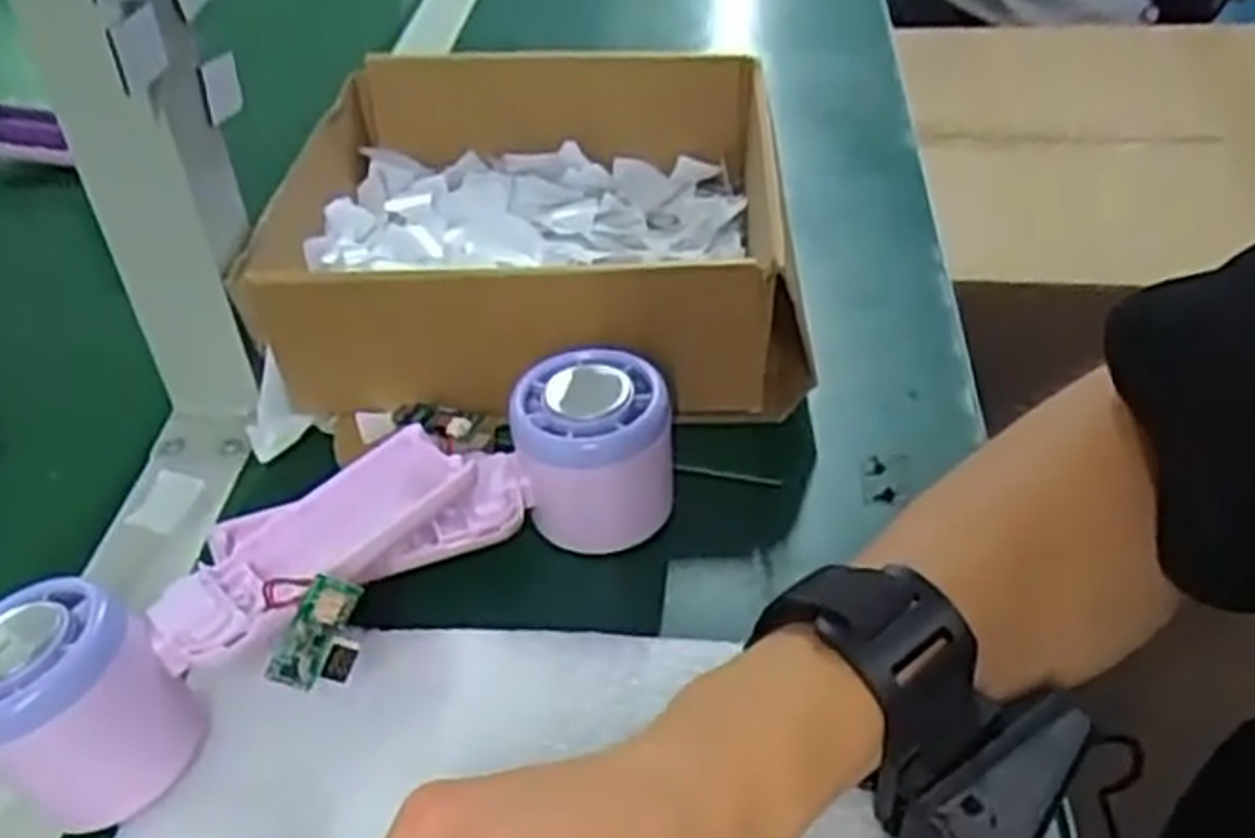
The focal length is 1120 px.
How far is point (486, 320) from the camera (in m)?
0.475
